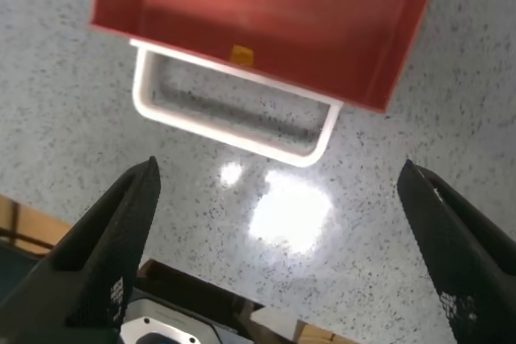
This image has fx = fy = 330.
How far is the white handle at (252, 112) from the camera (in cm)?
23.8
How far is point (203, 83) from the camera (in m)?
0.271
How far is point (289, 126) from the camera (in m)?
0.269
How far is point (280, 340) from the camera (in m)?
0.421
